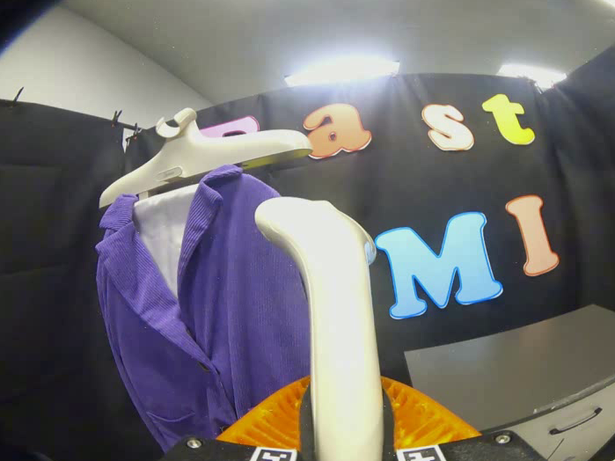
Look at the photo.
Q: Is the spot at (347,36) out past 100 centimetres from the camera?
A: Yes
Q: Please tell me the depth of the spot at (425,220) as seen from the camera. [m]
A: It's 0.814 metres away.
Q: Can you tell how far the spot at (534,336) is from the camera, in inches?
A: The camera is 16.1 inches from the spot at (534,336).
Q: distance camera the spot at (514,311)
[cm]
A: I'd estimate 69.1 centimetres.
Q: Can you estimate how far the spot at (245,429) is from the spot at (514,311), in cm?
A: About 92.4 centimetres apart.
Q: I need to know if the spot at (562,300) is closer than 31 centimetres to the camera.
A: No
